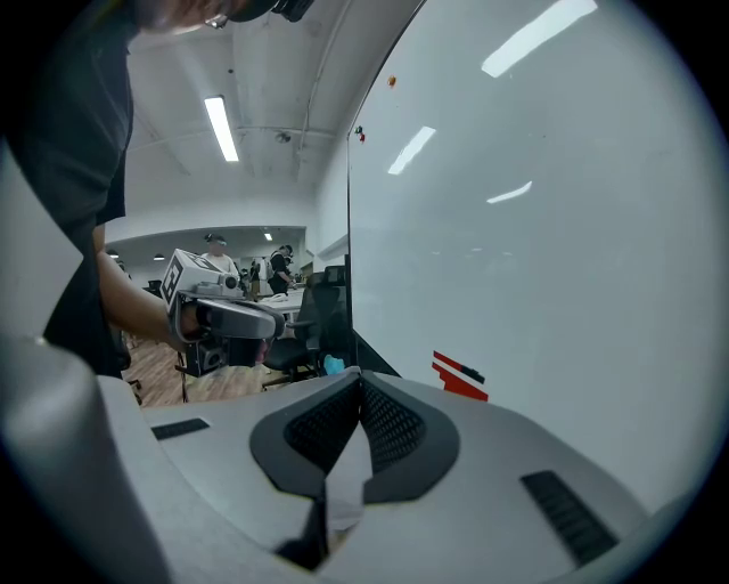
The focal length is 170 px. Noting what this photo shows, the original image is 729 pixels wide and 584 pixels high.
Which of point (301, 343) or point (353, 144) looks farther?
point (301, 343)

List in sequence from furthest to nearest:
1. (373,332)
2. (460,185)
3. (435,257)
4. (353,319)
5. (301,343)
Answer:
(301,343) → (353,319) → (373,332) → (435,257) → (460,185)

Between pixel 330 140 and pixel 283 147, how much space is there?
0.831m

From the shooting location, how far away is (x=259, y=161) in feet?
7.893

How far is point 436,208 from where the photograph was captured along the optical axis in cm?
24.0

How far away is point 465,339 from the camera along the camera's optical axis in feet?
0.675

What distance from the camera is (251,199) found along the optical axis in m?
2.993

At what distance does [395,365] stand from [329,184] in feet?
9.027

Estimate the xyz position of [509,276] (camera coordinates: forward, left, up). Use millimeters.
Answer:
(148, -151, 13)

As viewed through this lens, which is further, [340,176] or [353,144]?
[340,176]

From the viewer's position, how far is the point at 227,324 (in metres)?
0.149

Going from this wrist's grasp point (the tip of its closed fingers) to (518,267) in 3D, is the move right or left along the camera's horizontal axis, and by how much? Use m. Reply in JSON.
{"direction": "right", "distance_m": 0.161}

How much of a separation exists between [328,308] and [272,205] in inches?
123.90

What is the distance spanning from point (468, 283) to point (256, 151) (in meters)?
3.553

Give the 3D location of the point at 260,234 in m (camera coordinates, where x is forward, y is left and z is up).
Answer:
(4.052, 2.799, 1.453)

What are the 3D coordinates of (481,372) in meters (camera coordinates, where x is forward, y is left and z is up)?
(0.178, -0.145, -0.104)

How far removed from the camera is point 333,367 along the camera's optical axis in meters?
1.060

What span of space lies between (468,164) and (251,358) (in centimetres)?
38.2

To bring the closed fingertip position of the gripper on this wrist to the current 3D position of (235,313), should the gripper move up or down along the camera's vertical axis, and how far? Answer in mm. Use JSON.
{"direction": "up", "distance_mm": 28}

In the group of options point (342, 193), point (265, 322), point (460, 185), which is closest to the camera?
point (265, 322)

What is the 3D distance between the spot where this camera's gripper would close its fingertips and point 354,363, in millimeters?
713

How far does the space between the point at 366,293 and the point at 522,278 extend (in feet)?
1.413

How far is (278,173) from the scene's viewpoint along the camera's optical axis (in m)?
2.931

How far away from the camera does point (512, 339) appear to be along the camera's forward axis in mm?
145

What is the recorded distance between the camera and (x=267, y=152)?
86.85 inches

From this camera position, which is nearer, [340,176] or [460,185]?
[460,185]

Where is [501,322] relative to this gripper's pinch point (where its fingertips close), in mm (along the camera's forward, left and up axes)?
(51, -157, 16)
